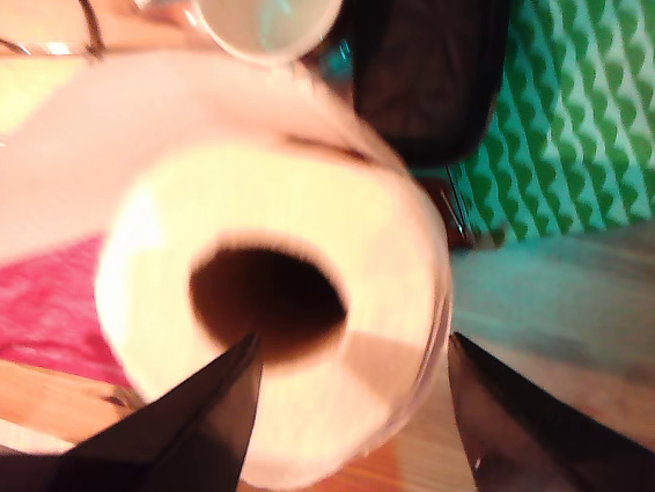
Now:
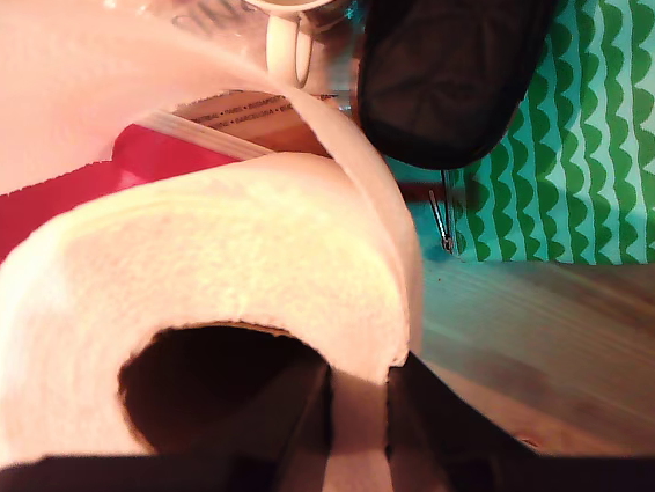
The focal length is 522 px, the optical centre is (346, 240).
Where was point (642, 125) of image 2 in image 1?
[618, 92]
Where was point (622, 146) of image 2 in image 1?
[604, 115]
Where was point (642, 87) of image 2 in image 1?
[611, 59]
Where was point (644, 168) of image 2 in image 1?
[628, 130]
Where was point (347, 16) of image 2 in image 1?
[338, 58]
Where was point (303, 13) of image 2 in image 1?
[299, 61]
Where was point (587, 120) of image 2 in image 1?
[568, 99]
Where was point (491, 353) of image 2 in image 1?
[528, 333]
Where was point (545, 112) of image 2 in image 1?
[528, 100]
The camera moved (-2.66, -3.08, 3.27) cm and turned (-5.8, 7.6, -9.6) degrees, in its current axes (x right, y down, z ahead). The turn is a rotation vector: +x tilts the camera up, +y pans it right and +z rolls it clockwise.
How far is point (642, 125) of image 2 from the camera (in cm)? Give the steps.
Same point in image 1: (618, 92)
Lens distortion: small
Corrected for the turn = (618, 92) rotated by (5.8, -7.6, 9.6) degrees = (566, 85)
Shift in x = 566 - 642 = -76 px
Pixels from centre = 566 - 346 = 220 px
Depth = (focal length * move right - pixels from centre * move ahead) / shift = (522 * (-2.66) - 220 * 3.27) / (-76) = (-1388.52 - 719.4) / (-76) = -2107.92 / (-76) = 27.7 cm
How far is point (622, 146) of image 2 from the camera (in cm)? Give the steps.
Same point in image 1: (604, 115)
Lens distortion: small
Corrected for the turn = (604, 115) rotated by (5.8, -7.6, 9.6) degrees = (549, 105)
Shift in x = 549 - 622 = -73 px
Pixels from centre = 549 - 346 = 203 px
Depth = (focal length * move right - pixels from centre * move ahead) / shift = (522 * (-2.66) - 203 * 3.27) / (-73) = (-1388.52 - 663.81) / (-73) = -2052.33 / (-73) = 28.1 cm
